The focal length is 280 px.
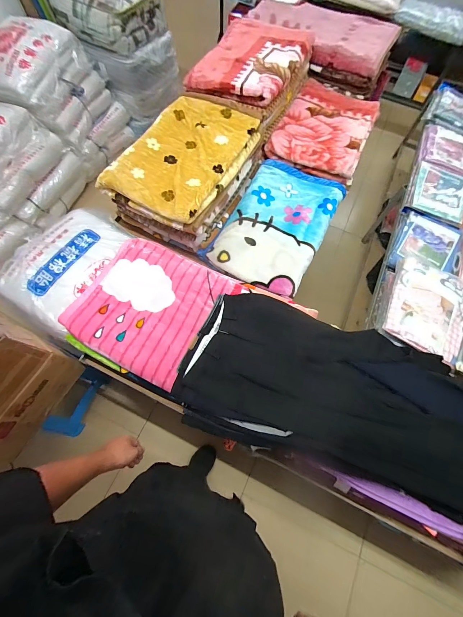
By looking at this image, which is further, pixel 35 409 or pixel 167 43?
pixel 167 43

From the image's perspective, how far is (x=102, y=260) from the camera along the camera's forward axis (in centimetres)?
130.0

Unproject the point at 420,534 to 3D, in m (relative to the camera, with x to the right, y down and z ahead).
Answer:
(0.694, 0.831, 1.016)

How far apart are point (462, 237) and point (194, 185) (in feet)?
4.60

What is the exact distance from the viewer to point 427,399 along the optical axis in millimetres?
906

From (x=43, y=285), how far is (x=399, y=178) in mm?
2609

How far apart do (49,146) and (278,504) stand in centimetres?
253.4

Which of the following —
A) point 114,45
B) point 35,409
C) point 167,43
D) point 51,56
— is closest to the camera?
point 35,409

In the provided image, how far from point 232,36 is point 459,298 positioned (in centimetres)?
189.9

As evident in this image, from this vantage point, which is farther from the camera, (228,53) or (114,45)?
(114,45)

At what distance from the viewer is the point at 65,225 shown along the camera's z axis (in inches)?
55.20

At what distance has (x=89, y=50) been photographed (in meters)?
1.86

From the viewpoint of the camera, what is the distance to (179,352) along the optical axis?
3.474 ft

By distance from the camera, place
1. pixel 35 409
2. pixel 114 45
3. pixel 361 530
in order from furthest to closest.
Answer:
pixel 114 45
pixel 361 530
pixel 35 409

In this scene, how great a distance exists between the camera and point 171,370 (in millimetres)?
1040

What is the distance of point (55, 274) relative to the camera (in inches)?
49.99

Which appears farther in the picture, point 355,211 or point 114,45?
point 355,211

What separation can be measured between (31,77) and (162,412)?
208.0 cm

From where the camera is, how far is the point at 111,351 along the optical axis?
1055 mm

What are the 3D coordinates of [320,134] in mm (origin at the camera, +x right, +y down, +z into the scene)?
(505, -987, 1574)

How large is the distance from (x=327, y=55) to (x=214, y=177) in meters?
1.26

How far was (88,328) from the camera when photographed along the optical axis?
1.07 metres

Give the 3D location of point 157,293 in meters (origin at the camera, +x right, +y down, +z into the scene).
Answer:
(-0.307, -0.063, 1.150)
